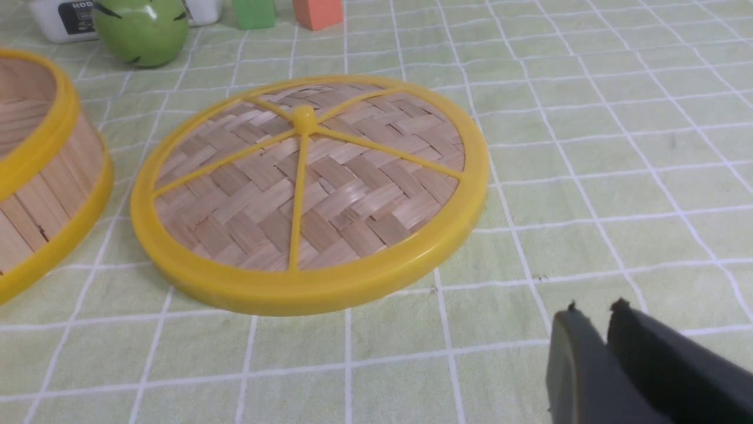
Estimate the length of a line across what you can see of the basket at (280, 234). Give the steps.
Physical span ≈ 21.3 cm
Opposite edges: (131, 218), (487, 173)
Span in pixels = √((487 − 131)² + (218 − 173)²) = 359 px
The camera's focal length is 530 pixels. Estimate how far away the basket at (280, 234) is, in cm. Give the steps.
Distance = focal length × physical span / span in pixels = 530 × 21.3 / 359 = 31.4 cm
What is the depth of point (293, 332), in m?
0.27
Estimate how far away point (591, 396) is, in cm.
8.0
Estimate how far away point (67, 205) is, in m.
0.32
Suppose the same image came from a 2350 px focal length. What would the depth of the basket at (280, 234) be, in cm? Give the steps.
Distance = focal length × physical span / span in pixels = 2350 × 21.3 / 359 = 139.4 cm
